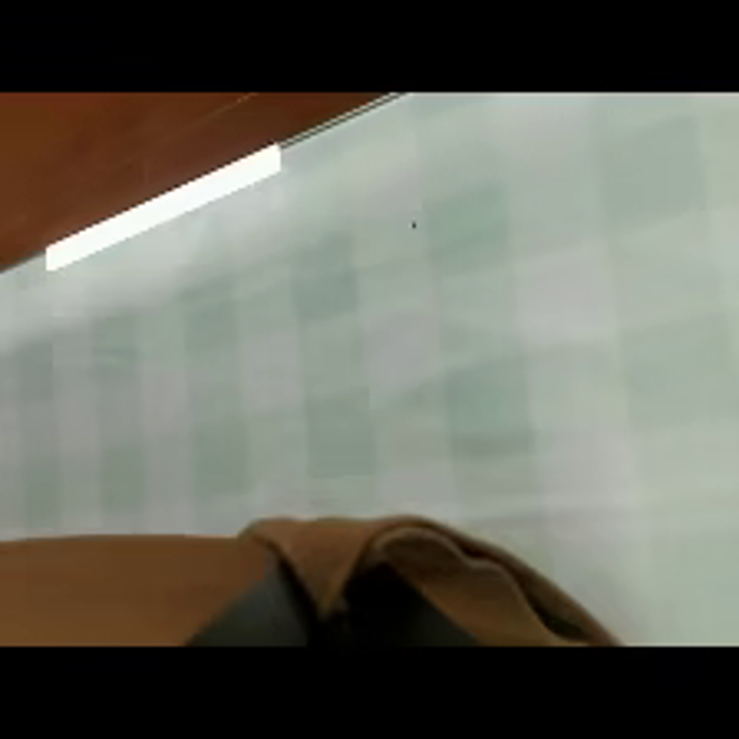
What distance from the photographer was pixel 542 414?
32.7cm

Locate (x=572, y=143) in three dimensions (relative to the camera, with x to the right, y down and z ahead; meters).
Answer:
(0.109, -0.116, 0.329)

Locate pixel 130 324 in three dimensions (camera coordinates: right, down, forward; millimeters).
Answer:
(-119, -54, 473)

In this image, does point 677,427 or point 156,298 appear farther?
point 156,298

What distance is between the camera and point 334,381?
0.387 m

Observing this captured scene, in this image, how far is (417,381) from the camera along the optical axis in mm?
361

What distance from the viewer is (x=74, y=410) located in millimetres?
498

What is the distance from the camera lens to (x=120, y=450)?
1.546ft

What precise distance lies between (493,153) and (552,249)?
5.6 cm

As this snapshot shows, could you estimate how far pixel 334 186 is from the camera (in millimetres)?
395

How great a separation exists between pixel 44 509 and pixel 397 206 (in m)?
0.309

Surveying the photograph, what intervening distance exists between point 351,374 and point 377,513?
71 millimetres

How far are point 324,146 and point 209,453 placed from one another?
0.589ft

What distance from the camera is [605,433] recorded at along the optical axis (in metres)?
0.312

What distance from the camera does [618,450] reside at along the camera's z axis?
12.16 inches

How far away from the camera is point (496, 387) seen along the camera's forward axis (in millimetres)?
340

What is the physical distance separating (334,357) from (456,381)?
0.226 ft

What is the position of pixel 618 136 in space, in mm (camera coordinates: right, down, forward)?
(125, -115, 318)

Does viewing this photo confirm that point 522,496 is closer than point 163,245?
Yes

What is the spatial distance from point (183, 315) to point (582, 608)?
0.272 m
